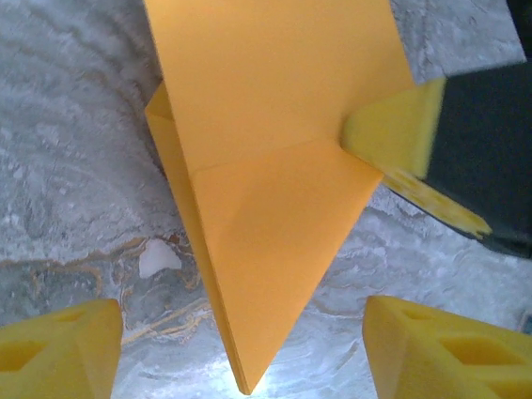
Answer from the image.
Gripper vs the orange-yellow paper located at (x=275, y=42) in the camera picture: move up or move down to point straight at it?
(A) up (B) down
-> (A) up
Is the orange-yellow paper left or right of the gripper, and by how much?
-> 1.3 cm right
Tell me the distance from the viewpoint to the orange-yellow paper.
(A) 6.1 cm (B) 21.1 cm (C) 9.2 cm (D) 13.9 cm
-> (D) 13.9 cm
